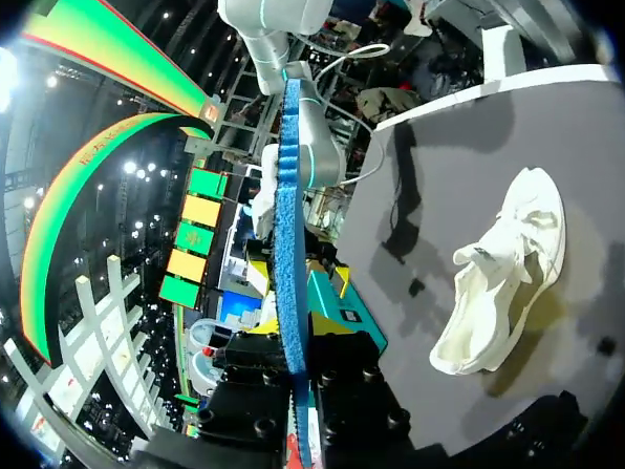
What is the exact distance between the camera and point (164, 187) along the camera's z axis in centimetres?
563.7

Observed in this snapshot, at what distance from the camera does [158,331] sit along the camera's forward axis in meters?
6.085

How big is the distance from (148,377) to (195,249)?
535.4 centimetres

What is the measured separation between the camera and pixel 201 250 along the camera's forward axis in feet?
21.722

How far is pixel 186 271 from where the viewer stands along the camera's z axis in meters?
6.453

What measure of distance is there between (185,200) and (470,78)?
24.394ft

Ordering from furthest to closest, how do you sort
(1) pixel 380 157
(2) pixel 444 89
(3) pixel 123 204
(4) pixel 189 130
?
(4) pixel 189 130, (3) pixel 123 204, (2) pixel 444 89, (1) pixel 380 157

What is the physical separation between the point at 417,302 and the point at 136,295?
26.730ft

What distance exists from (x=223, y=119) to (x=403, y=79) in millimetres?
2329

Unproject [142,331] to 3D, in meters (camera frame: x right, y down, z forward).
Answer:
(-6.127, 3.534, 5.688)

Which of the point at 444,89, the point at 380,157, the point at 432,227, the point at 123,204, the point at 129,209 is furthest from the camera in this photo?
the point at 129,209

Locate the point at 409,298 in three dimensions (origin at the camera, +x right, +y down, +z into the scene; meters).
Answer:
(0.216, 0.143, 0.448)

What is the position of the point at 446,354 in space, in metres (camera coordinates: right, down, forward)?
(0.158, 0.143, 0.200)

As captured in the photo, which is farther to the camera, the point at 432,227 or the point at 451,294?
the point at 432,227

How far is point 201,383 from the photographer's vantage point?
203.32 inches

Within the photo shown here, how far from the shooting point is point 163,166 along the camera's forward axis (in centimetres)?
523.8

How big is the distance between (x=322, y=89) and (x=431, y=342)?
2597 mm

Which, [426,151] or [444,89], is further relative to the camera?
[444,89]

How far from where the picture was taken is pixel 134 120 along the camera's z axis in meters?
3.332

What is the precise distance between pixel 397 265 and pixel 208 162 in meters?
7.311

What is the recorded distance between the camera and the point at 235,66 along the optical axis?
5.367 meters

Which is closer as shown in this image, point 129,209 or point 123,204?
point 123,204

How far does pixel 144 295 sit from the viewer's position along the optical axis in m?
5.847
